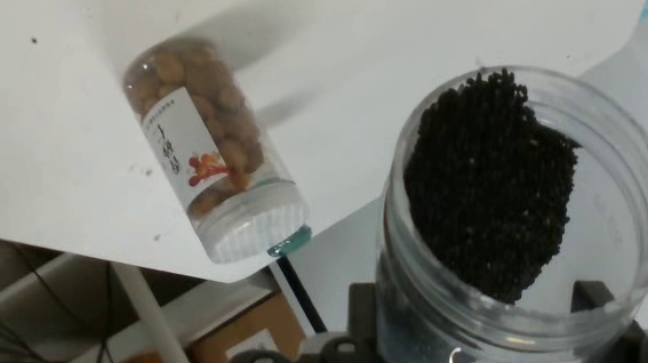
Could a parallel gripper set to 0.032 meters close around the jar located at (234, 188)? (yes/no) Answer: no
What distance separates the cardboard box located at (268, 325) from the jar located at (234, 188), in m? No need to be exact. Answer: ~1.11 meters
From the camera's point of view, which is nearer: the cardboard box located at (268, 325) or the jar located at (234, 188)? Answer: the jar
